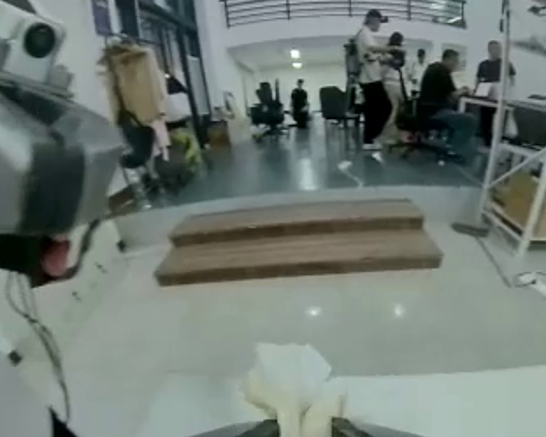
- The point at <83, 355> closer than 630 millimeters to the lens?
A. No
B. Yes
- A
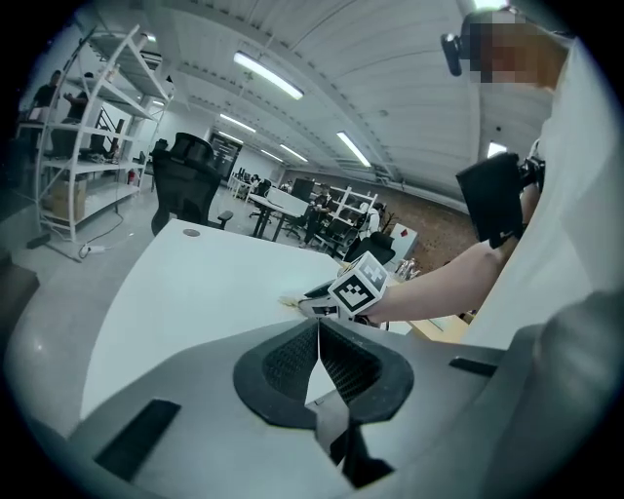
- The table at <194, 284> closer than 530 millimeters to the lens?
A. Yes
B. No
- A
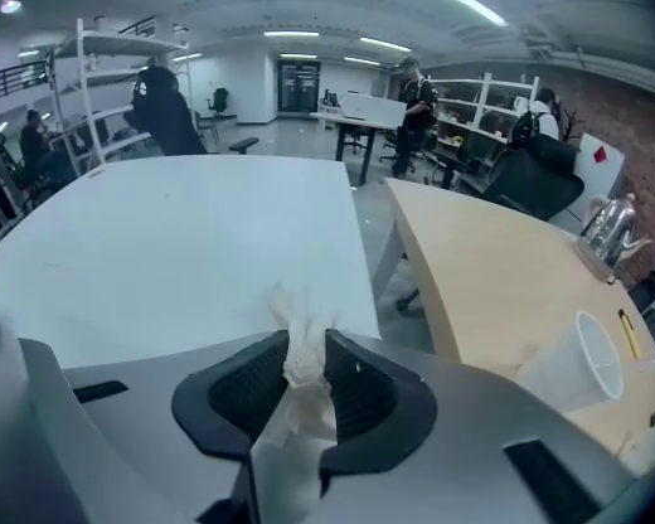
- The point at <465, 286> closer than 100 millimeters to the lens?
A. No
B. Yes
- A
